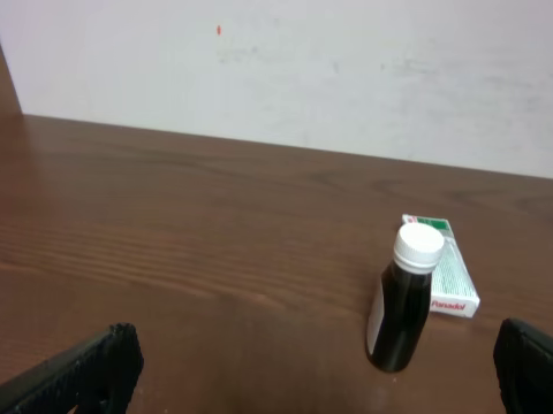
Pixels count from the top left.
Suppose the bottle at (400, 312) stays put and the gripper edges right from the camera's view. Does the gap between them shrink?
Yes.

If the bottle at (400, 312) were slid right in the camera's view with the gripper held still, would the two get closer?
No.

